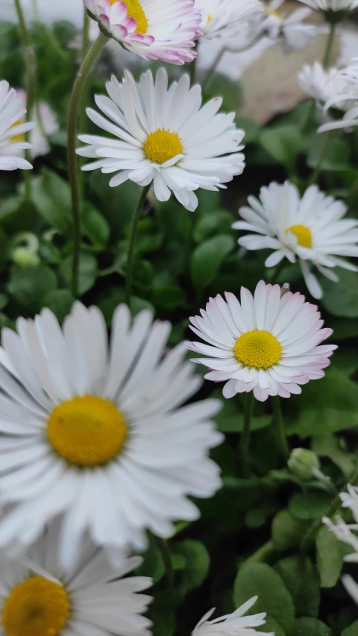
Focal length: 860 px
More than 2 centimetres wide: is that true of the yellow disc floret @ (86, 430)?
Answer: no
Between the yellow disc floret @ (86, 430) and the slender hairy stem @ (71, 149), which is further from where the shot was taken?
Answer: the slender hairy stem
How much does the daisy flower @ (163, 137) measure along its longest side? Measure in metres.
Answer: approximately 0.027 metres
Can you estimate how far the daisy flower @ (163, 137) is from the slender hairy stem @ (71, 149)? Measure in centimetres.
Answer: approximately 1.5 centimetres
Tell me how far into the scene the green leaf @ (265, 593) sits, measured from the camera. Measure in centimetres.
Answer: approximately 13.3 centimetres
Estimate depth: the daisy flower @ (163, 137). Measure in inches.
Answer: approximately 5.5 inches
